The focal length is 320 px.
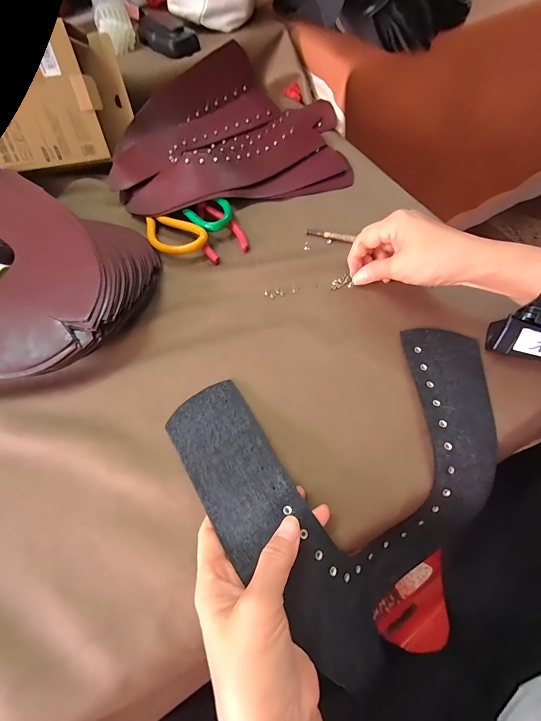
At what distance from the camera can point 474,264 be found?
0.262m

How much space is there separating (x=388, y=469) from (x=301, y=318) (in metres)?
0.161

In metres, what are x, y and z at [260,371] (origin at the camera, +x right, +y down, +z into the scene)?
(-0.010, 0.010, 0.304)

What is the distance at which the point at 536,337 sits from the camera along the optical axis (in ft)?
0.885

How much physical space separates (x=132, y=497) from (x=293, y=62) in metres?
0.636

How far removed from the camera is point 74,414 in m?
0.292

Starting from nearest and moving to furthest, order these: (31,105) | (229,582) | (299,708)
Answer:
(299,708) → (229,582) → (31,105)

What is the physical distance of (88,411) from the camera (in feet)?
0.962

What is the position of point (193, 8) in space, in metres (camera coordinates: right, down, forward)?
(-0.112, -0.514, 0.470)

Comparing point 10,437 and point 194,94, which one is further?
point 194,94

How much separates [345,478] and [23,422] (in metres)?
0.288

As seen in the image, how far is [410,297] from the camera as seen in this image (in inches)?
13.03

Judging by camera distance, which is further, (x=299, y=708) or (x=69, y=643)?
(x=69, y=643)

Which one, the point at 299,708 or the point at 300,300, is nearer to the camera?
the point at 299,708

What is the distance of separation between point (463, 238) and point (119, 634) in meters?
0.396

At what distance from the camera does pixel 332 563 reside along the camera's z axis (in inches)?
9.02

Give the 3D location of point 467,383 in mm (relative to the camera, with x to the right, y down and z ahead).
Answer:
(176, 20, 287)

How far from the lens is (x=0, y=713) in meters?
0.207

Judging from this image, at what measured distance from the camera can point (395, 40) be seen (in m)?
0.431

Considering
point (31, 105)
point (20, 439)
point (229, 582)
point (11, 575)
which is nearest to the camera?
point (229, 582)

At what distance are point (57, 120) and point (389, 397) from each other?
51.5 cm

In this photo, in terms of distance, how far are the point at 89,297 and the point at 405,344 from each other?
0.296 meters

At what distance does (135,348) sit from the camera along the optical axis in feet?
1.076
